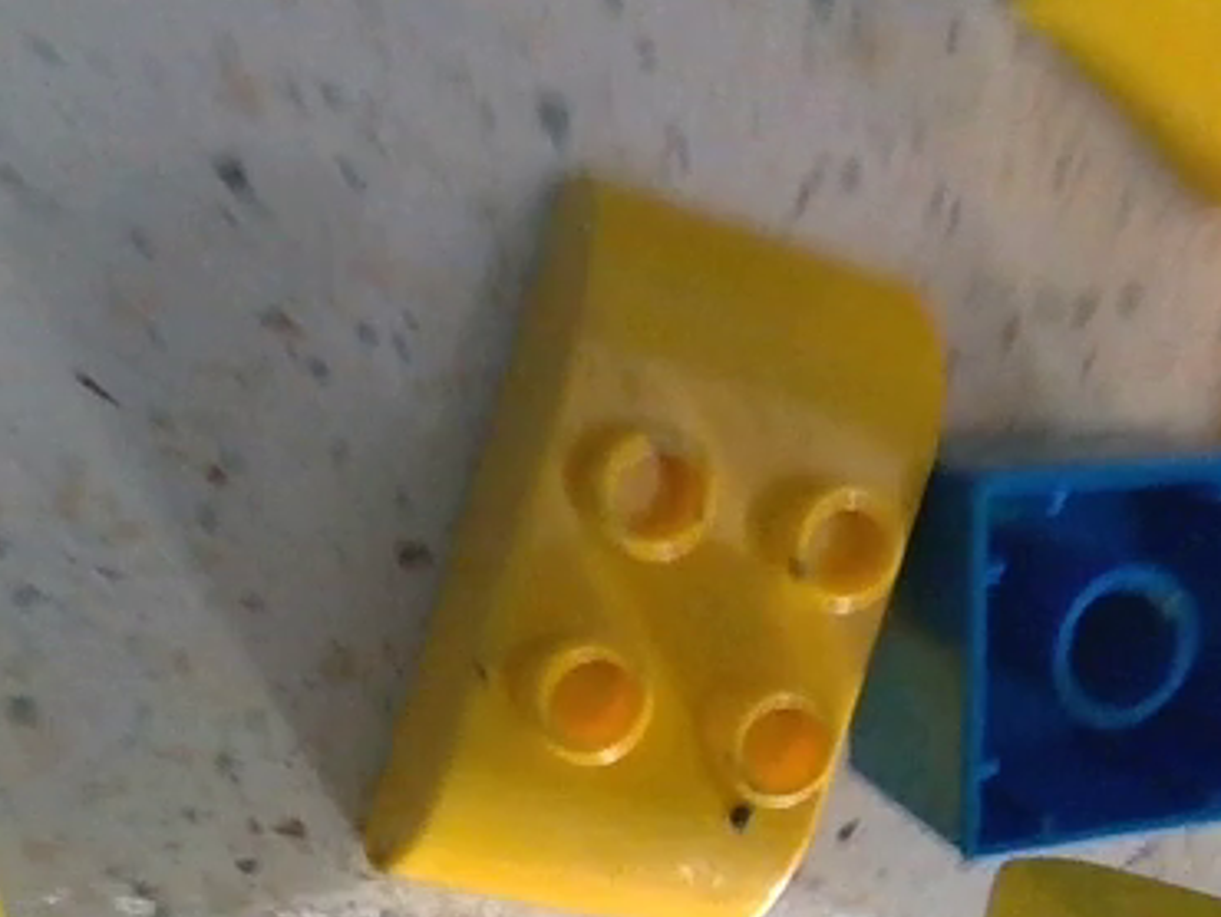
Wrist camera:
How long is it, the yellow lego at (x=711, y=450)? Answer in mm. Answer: Probably 56 mm.
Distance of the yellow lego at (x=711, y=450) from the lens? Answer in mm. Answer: 97 mm from the camera.
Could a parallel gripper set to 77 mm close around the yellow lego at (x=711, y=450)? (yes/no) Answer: yes
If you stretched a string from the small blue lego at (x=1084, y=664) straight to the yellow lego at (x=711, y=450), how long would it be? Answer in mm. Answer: Just about 39 mm.
